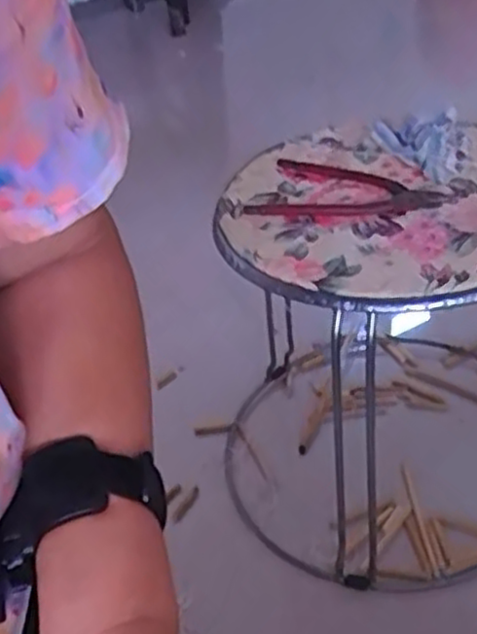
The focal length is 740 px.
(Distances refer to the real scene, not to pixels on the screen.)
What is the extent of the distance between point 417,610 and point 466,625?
0.146ft

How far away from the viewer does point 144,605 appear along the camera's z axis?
0.928ft

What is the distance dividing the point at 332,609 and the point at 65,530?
1.399ft

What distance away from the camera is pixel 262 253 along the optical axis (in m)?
0.562

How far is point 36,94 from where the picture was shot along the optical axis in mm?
261

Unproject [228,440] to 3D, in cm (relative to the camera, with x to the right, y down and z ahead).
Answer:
(-1.2, 14.2, 84.0)

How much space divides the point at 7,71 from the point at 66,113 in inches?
1.06

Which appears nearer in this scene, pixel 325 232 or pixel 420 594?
pixel 325 232

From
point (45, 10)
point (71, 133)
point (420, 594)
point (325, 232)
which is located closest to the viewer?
point (45, 10)

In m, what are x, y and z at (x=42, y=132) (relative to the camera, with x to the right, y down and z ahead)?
(-0.070, -0.065, 0.273)

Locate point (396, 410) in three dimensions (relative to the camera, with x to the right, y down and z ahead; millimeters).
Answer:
(187, 111, 861)

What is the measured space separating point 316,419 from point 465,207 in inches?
13.14

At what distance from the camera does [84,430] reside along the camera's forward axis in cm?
32.4

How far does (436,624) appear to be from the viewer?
0.623 meters

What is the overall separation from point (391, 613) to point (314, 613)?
0.069m

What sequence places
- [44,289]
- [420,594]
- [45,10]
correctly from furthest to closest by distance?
[420,594], [44,289], [45,10]

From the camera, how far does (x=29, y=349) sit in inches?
13.53

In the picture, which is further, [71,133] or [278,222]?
[278,222]

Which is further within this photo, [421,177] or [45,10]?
[421,177]

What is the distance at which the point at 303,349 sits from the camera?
975 mm

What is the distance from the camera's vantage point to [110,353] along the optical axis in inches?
13.98

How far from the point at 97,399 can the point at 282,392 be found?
59.7cm

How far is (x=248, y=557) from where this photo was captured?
0.708 meters
